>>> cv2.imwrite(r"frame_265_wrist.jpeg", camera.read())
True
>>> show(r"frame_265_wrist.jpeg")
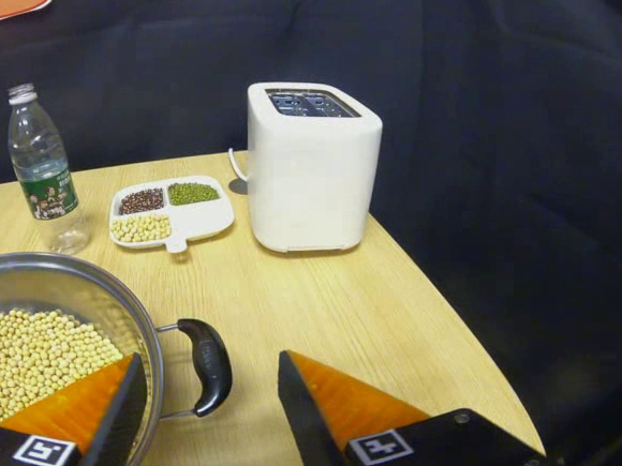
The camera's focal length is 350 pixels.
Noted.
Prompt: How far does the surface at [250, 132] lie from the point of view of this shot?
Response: Approximately 36.3cm.

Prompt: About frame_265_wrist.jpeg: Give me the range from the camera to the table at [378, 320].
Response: Approximately 30.5cm.

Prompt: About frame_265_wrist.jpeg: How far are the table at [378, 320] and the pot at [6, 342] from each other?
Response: Approximately 33.7cm.

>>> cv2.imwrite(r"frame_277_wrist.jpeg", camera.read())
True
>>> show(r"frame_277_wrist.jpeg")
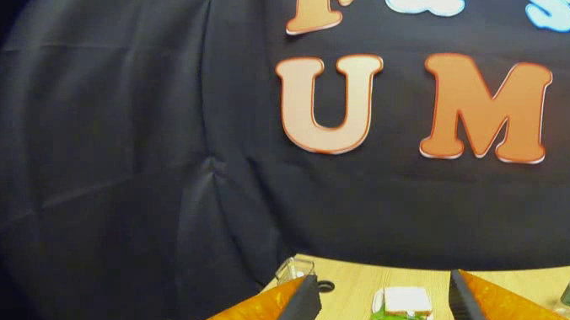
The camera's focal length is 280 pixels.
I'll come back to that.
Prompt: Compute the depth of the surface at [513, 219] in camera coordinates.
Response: Approximately 54.8cm.

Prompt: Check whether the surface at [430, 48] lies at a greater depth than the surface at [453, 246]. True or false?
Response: False.

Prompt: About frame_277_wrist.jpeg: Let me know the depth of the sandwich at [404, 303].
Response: Approximately 51.0cm.

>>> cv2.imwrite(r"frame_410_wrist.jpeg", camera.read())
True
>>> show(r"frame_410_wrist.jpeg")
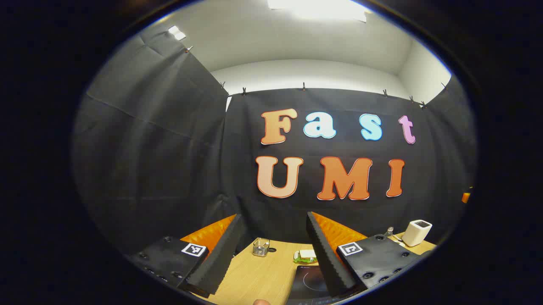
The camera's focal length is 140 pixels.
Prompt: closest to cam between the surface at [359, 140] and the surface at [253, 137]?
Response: The surface at [359, 140].

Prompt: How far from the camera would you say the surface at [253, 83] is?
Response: Approximately 212.1cm.

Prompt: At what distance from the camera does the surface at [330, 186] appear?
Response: Approximately 79.0cm.

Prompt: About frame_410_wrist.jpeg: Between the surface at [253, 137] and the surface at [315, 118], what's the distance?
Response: Approximately 50.7cm.

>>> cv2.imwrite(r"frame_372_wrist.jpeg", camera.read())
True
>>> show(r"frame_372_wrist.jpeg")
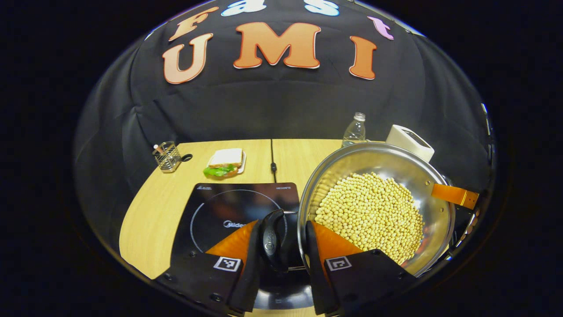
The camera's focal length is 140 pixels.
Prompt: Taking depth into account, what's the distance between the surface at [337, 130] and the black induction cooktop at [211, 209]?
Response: Approximately 69.6cm.

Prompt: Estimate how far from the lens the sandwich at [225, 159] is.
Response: Approximately 45.5cm.

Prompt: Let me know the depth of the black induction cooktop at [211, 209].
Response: Approximately 27.4cm.

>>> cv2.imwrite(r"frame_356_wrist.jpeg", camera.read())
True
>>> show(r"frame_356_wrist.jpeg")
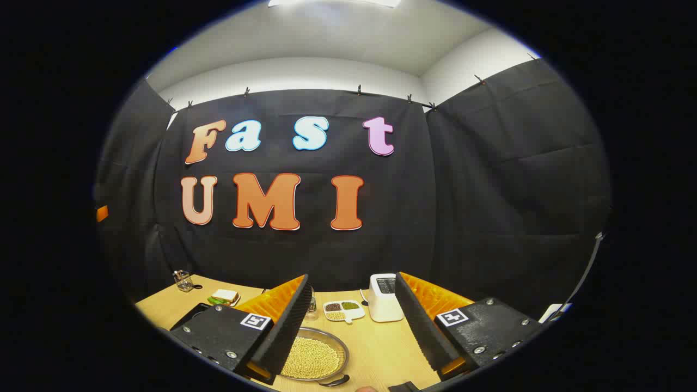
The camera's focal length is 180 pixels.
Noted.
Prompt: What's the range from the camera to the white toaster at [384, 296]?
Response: Approximately 45.8cm.

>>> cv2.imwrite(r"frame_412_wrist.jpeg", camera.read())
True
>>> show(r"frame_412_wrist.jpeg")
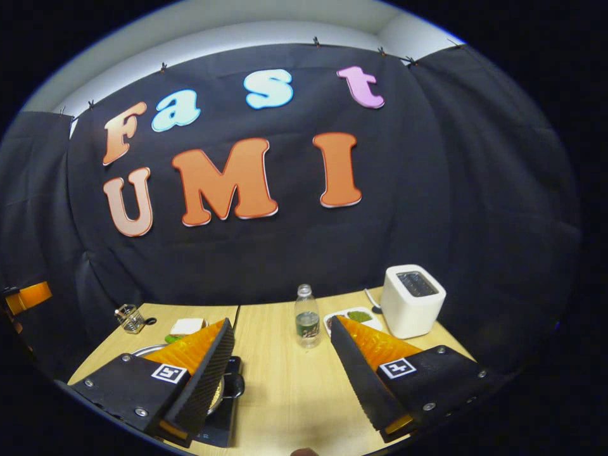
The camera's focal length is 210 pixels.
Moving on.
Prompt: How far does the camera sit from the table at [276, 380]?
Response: Approximately 33.4cm.

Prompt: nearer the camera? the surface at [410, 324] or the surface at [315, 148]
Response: The surface at [410, 324].

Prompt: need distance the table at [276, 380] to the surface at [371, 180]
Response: Approximately 76.5cm.

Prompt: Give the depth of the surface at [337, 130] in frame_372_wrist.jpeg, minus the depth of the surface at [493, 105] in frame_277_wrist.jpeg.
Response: 18.1cm.

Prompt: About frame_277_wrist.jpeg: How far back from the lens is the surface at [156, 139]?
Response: Approximately 76.8cm.

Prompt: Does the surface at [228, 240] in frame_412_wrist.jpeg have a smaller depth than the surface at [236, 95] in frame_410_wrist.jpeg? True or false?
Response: True.

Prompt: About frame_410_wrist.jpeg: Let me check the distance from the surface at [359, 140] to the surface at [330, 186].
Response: Approximately 40.9cm.

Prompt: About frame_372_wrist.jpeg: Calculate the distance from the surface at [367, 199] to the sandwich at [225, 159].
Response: Approximately 43.2cm.

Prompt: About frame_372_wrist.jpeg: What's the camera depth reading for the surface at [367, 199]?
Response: Approximately 20.2cm.

